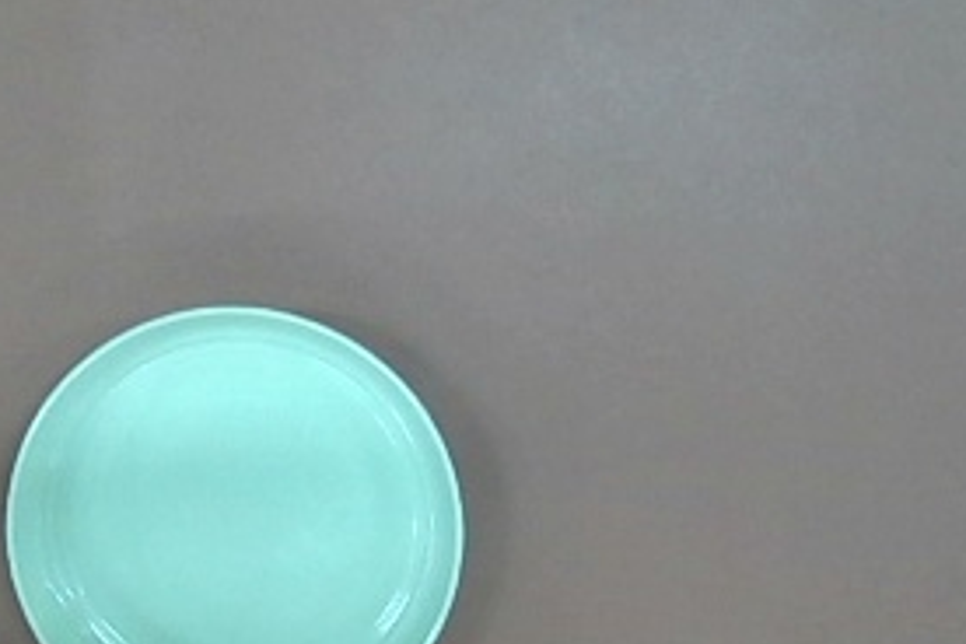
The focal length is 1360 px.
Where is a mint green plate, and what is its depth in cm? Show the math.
Pixel: (239, 530)
Edge pixels: (8, 530), (463, 530)
Size in the image = 463 - 8 = 455 px
True size ~ 19.8 cm
Distance = focal length * true size / size in the image = 1360 * 19.8 / 455 = 59.2 cm
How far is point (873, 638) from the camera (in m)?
0.62
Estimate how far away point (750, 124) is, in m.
0.58
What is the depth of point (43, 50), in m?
0.58
